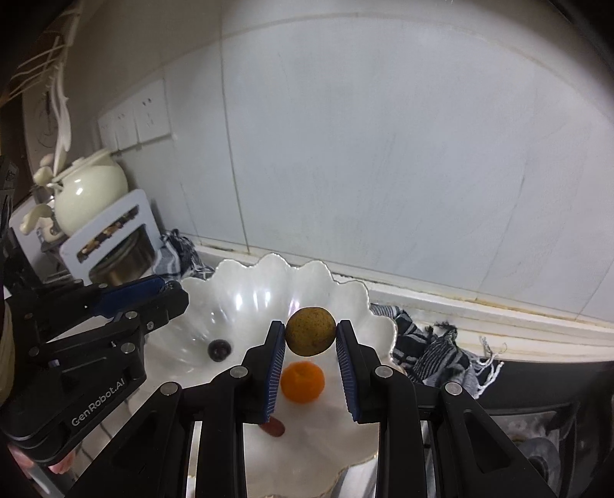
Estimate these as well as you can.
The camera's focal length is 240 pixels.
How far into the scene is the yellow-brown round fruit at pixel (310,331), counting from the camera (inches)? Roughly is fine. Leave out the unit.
4
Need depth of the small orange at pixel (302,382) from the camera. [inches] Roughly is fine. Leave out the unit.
8
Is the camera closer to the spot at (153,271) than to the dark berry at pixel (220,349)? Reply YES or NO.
NO
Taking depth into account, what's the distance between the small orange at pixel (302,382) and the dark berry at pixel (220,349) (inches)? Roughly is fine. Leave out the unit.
4
